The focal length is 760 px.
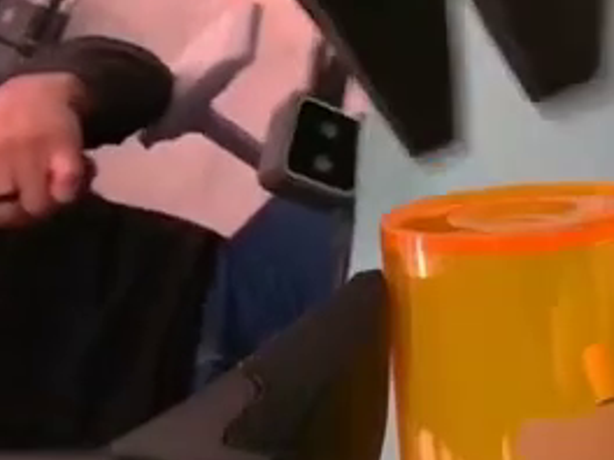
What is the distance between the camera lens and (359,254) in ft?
1.179

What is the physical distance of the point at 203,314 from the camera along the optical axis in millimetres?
791

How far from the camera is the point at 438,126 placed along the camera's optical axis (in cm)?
15.0

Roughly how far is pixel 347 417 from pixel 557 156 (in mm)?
213

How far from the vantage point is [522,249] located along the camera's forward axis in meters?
0.084

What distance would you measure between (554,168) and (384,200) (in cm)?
10.0

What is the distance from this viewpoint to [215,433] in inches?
2.55

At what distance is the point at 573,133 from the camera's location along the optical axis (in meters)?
0.265

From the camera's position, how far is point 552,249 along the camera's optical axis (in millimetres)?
84

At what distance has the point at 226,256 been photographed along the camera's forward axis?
0.822 metres

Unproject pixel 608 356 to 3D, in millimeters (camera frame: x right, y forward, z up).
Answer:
(35, 85, -15)

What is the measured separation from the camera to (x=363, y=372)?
0.280ft

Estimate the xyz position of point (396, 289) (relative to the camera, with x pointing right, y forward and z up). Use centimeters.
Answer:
(1.2, 9.7, -0.8)

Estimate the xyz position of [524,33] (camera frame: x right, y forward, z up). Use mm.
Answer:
(27, 88, 24)
